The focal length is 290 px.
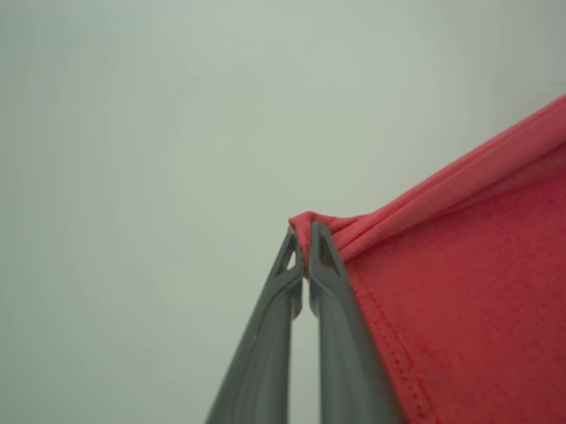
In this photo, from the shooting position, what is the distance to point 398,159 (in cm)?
53.7

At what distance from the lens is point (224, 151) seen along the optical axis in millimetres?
524

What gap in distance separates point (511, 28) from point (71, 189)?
0.913m

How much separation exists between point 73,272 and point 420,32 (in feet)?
2.569

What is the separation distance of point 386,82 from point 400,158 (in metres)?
0.158

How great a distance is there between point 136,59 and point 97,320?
46.4 centimetres

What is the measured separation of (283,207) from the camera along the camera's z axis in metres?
0.511

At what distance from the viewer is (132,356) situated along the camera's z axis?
442 mm

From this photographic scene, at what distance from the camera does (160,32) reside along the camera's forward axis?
1.831 ft

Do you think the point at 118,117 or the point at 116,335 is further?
the point at 118,117

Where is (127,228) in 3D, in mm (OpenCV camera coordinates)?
(-259, 28, 486)

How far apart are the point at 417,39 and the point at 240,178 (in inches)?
18.20

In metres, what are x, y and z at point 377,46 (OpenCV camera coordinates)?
(0.191, -0.336, 0.571)

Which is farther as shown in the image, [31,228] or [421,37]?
[421,37]

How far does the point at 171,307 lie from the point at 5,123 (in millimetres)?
431

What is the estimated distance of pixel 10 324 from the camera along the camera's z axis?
42.8cm

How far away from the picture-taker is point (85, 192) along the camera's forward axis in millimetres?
492

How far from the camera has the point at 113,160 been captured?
1.666 ft

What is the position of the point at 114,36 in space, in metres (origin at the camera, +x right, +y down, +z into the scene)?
(-0.315, -0.330, 0.549)

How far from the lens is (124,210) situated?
492mm

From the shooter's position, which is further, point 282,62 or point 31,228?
point 282,62
